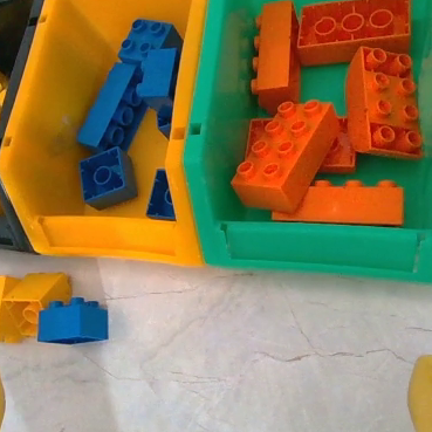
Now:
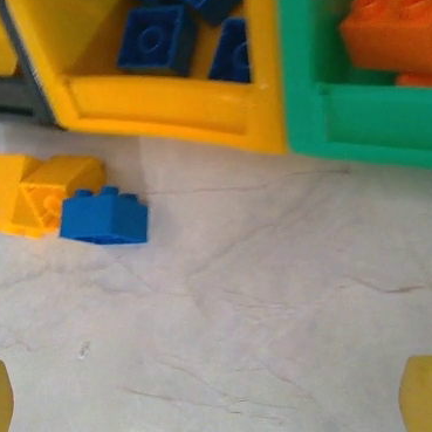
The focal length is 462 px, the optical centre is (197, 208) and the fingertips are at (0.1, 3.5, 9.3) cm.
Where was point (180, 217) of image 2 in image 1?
[133, 316]
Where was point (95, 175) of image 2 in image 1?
[64, 288]
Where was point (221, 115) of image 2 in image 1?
[157, 242]
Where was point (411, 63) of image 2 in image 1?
[277, 206]
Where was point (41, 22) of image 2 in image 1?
[21, 179]
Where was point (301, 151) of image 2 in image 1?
[215, 265]
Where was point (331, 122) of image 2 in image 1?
[231, 246]
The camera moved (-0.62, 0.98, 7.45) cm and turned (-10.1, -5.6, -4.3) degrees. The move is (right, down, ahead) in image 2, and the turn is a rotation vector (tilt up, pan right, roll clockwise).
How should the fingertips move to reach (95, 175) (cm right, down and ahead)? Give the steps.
In image 1: (64, 288)
Lens distortion: small
Without the rotation = (64, 288) rotated by (10.1, 5.6, 4.3) degrees = (111, 197)
Shift in y = 197 - 175 = 22 px
Pixels from centre = 197 - 208 = -11 px
Depth = (focal length * move down - pixels from centre * move ahead) / shift = (462 * 0.98 - (-11) * 7.45) / 22 = (452.76 - (-81.95)) / 22 = 534.71 / 22 = 24.3 cm
Right of the camera = (x - centre x) * depth / focal length = (95 - 197) * 24.3 / 462 = -5.4 cm
Down from the camera = (y - centre y) * depth / focal length = (175 - 208) * 24.3 / 462 = -1.7 cm
From the fingertips = (right, down, depth) - fingertips = (-5.4, -1.7, 24.3) - (0.1, 3.5, 9.3) = (-5.5, -5.2, 15.0) cm
Between the fingers? no
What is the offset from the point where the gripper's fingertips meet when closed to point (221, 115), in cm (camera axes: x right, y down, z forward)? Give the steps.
In image 1: (157, 242)
Lens distortion: small
Without the rotation = (157, 242) rotated by (10.1, 5.6, 4.3) degrees = (203, 159)
Shift in y = 159 - 115 = 44 px
Pixels from centre = 159 - 208 = -49 px
Depth = (focal length * move down - pixels from centre * move ahead) / shift = (462 * 0.98 - (-49) * 7.45) / 44 = (452.76 - (-365.05)) / 44 = 817.81 / 44 = 18.6 cm
Right of the camera = (x - centre x) * depth / focal length = (221 - 197) * 18.6 / 462 = 1.0 cm
Down from the camera = (y - centre y) * depth / focal length = (115 - 208) * 18.6 / 462 = -3.7 cm
From the fingertips = (right, down, depth) - fingertips = (1.0, -3.7, 18.6) - (0.1, 3.5, 9.3) = (0.9, -7.2, 9.3) cm
Between the fingers? no
